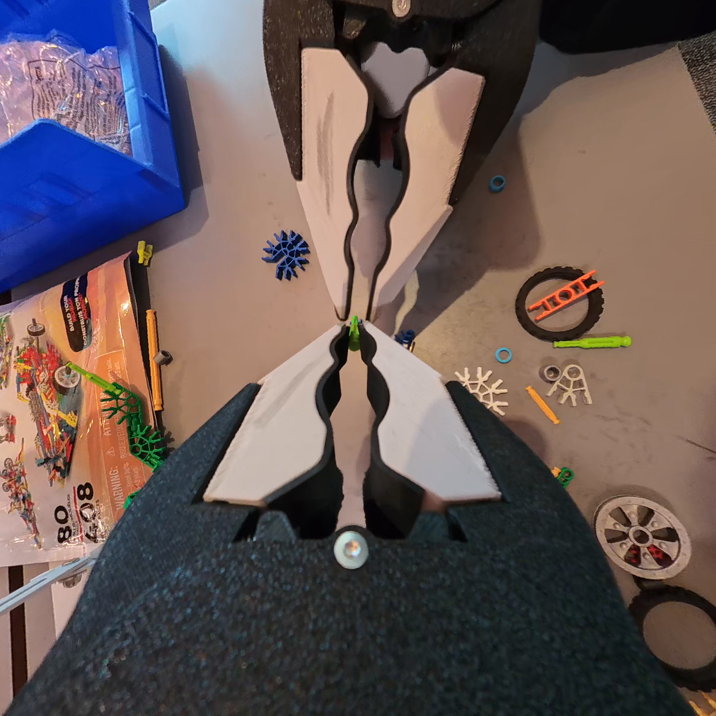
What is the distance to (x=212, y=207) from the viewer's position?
0.26 metres

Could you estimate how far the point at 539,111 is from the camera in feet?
0.64

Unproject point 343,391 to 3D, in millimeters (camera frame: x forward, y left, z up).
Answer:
(213, 10, -24)

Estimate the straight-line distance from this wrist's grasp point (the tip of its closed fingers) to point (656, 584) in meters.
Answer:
0.21

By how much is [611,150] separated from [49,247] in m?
0.43

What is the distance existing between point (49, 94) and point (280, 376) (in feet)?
1.14

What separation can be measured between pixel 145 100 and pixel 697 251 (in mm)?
374

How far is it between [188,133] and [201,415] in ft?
0.83

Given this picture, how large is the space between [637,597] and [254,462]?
0.720 feet

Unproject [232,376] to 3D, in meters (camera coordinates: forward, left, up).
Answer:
(0.237, 0.099, -0.014)

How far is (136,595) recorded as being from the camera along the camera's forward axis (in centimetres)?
4.9

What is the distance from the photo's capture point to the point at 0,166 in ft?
0.59

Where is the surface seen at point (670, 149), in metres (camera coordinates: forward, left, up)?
(0.175, -0.182, 0.121)

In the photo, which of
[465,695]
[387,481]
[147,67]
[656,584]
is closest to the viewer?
[465,695]

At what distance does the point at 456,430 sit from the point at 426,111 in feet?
0.37

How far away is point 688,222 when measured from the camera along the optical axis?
0.17 metres

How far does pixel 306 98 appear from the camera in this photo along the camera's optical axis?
11.1cm

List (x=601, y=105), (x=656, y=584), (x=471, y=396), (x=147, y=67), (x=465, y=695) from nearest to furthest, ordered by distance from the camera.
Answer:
(x=465, y=695), (x=471, y=396), (x=656, y=584), (x=601, y=105), (x=147, y=67)

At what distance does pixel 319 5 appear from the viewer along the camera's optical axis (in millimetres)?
100

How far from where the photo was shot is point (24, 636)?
0.877 ft

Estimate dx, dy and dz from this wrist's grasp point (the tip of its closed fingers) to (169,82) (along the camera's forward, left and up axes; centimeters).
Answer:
(13.0, 17.7, 24.3)

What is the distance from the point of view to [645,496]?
0.16m

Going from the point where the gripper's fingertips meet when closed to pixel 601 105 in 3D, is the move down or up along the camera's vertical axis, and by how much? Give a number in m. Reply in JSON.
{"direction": "up", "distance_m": 0.141}

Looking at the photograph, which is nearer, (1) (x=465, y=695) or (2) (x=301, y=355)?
(1) (x=465, y=695)

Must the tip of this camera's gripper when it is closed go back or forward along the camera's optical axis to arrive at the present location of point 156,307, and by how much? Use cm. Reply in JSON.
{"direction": "forward", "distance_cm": 11.1}

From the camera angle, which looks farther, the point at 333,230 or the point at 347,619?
the point at 333,230

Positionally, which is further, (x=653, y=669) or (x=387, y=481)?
(x=387, y=481)
